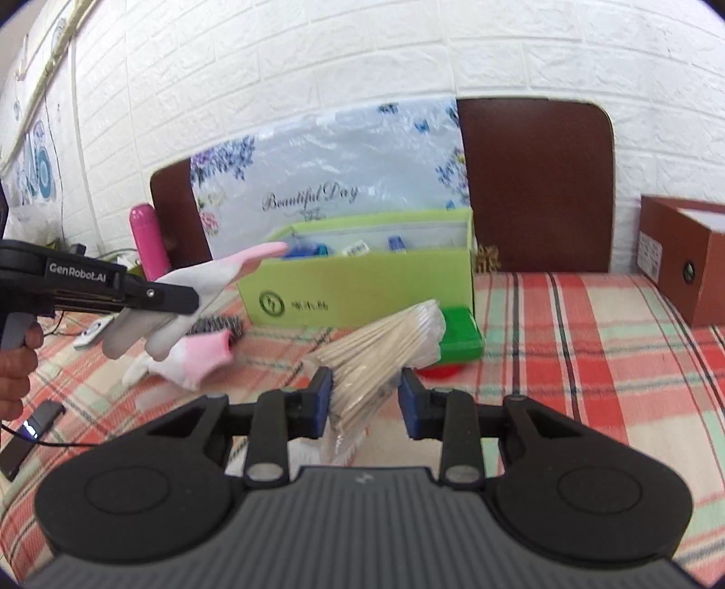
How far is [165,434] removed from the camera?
0.069 meters

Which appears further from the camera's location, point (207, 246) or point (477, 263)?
point (207, 246)

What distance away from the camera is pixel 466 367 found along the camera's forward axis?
0.968 ft

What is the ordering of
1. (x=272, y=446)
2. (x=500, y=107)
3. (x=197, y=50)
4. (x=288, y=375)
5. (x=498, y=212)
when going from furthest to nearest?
(x=197, y=50) > (x=498, y=212) > (x=500, y=107) > (x=288, y=375) > (x=272, y=446)

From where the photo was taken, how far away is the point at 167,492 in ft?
0.147

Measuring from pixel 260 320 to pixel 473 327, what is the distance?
262 millimetres

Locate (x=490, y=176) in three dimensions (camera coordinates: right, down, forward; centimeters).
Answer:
(16.7, -15.9, 40.3)

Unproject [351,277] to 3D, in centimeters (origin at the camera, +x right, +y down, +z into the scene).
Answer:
(-1.3, -1.9, 34.4)

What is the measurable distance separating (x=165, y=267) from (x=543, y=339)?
702 mm

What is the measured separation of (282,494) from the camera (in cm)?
5.0

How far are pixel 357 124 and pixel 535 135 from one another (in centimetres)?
24.3

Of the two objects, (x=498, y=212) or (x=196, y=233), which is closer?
(x=498, y=212)

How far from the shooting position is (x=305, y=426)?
0.296 feet

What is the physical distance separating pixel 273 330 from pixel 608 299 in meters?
0.411

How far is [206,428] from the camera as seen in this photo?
70 millimetres

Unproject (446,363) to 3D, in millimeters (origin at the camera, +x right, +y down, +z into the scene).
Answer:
(70, 58, 280)

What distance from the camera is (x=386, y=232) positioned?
475 mm

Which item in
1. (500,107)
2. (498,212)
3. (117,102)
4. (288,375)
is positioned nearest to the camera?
(288,375)

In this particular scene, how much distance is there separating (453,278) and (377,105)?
275 mm

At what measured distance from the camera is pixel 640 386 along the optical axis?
20.9 centimetres

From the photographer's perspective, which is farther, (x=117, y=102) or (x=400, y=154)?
(x=117, y=102)

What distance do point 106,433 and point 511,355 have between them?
16.67 inches

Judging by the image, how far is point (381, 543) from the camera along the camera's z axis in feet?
0.133
